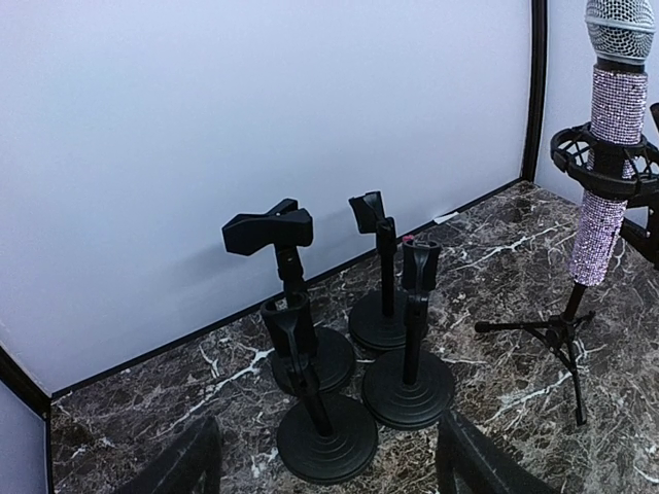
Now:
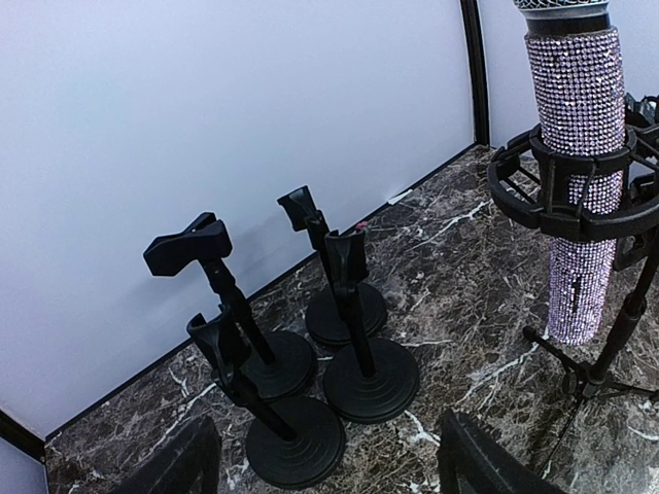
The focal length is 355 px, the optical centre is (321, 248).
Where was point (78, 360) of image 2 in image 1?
[106, 322]
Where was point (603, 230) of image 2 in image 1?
moved
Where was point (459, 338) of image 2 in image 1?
[494, 361]
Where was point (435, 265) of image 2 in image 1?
[476, 288]
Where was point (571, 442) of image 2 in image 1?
[584, 472]
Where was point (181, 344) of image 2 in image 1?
[214, 324]
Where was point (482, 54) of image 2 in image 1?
[543, 93]
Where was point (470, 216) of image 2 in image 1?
[512, 248]
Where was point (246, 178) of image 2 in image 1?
[312, 172]
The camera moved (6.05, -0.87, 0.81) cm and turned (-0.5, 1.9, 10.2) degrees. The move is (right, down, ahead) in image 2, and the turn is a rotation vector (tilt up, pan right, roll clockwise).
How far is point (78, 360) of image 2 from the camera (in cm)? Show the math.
Match in image 1: (106, 322)
Lens distortion: too large to triangulate
Estimated depth ≈ 43.4 cm
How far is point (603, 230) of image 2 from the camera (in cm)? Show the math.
Match in image 1: it moved, so can't triangulate
Estimated depth ≈ 11.8 cm
